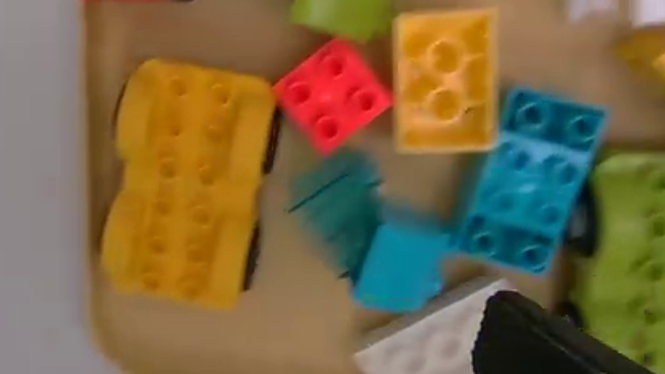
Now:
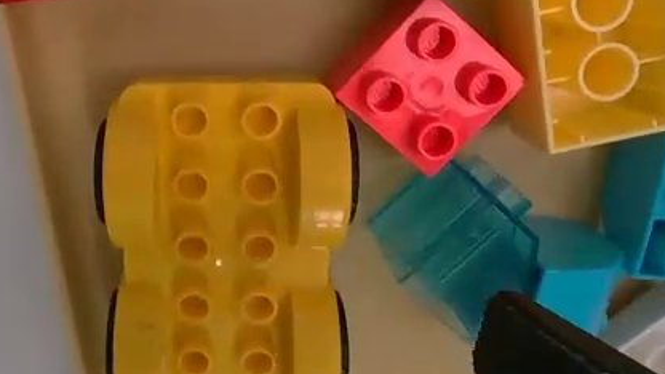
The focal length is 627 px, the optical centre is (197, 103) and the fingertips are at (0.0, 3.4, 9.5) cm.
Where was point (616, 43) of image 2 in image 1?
[451, 87]
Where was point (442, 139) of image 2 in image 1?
[331, 129]
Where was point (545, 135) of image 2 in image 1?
[397, 137]
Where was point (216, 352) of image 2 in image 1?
[171, 243]
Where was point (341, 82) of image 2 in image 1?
[275, 83]
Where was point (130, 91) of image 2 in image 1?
[147, 64]
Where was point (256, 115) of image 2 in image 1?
[217, 91]
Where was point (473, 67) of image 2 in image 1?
[357, 86]
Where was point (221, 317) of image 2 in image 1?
[178, 219]
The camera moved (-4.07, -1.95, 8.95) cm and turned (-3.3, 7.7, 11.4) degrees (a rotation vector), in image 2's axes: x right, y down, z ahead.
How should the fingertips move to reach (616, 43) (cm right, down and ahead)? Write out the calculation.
Match in image 1: (451, 87)
Lens distortion: small
Corrected for the turn = (451, 87) rotated by (3.3, -7.7, -11.4) degrees = (348, 12)
Parallax in x = 348 - 616 = -268 px
Pixels from centre = 348 - 197 = 151 px
Depth = (focal length · move right - pixels from centre · move ahead) / parallax = (627 · (-4.07) - 151 · 8.95) / (-268) = (-2551.89 - 1351.45) / (-268) = -3903.34 / (-268) = 14.6 cm
Right of the camera = (x - centre x) · depth / focal length = (616 - 197) · 14.6 / 627 = 9.8 cm
Down from the camera = (y - centre y) · depth / focal length = (43 - 103) · 14.6 / 627 = -1.4 cm
From the fingertips = (right, down, depth) - fingertips = (9.8, -1.4, 14.6) - (0.0, 3.4, 9.5) = (9.8, -4.8, 5.1) cm
Between the fingers? no
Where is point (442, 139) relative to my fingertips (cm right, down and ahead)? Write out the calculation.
Match in image 1: (331, 129)
Lens distortion: small
Corrected for the turn = (331, 129) rotated by (3.3, -7.7, -11.4) degrees = (244, 75)
Parallax in x = 244 - 442 = -198 px
Pixels from centre = 244 - 197 = 47 px
Depth = (focal length · move right - pixels from centre · move ahead) / parallax = (627 · (-4.07) - 47 · 8.95) / (-198) = (-2551.89 - 420.65) / (-198) = -2972.54 / (-198) = 15.0 cm
Right of the camera = (x - centre x) · depth / focal length = (442 - 197) · 15.0 / 627 = 5.9 cm
Down from the camera = (y - centre y) · depth / focal length = (139 - 103) · 15.0 / 627 = 0.9 cm
From the fingertips = (right, down, depth) - fingertips = (5.9, 0.9, 15.0) - (0.0, 3.4, 9.5) = (5.9, -2.5, 5.5) cm
Between the fingers? no
